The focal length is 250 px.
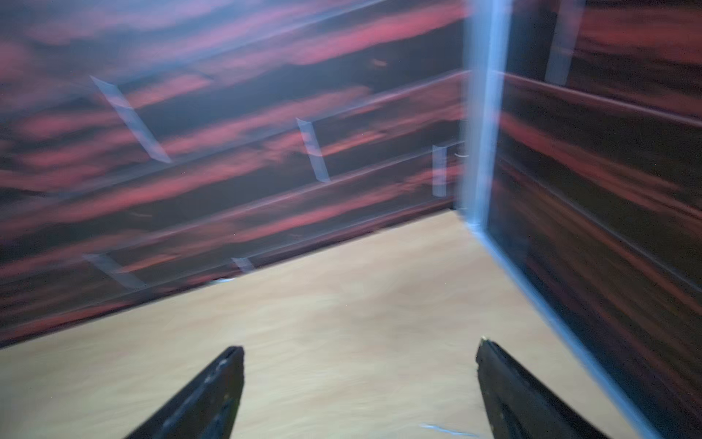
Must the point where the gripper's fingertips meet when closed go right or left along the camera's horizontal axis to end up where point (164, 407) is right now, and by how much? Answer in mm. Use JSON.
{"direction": "left", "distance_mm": 54}

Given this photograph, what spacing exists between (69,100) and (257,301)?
382 millimetres

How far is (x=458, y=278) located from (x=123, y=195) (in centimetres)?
57.7

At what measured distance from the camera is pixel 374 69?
35.5 cm

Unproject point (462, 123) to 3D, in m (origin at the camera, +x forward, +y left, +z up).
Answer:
(0.424, -0.184, 0.151)

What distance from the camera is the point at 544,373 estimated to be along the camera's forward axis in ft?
0.965

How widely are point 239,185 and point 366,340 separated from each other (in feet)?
1.052

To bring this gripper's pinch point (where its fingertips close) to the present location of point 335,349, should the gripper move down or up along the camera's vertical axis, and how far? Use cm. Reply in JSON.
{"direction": "down", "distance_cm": 13.7}

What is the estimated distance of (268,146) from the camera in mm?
397

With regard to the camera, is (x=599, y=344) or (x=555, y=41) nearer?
(x=555, y=41)

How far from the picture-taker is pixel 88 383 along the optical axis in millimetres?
430

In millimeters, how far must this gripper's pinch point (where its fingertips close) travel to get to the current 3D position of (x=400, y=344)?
296

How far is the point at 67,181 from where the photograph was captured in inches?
15.09

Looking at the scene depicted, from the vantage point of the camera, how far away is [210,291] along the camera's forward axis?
52.5 cm

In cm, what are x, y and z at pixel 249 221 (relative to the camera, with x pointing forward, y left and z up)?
(47.9, 20.7, -0.7)

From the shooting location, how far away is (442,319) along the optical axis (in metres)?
0.368

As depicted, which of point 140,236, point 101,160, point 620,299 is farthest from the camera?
point 140,236

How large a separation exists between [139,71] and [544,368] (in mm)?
616

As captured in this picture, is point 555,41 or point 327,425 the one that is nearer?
point 555,41

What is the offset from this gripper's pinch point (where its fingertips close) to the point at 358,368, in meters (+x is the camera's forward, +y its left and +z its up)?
(0.252, -0.004, -0.148)

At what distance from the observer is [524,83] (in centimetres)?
32.8

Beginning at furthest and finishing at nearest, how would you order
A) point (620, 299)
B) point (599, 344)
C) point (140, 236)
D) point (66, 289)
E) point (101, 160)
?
point (66, 289) → point (140, 236) → point (101, 160) → point (599, 344) → point (620, 299)

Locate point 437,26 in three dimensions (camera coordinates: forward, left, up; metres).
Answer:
(0.336, -0.112, 0.244)

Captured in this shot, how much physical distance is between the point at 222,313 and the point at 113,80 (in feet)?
1.236

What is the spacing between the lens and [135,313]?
0.527 meters

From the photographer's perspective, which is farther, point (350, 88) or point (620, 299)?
point (350, 88)

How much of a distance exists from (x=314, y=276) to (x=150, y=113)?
0.352 meters
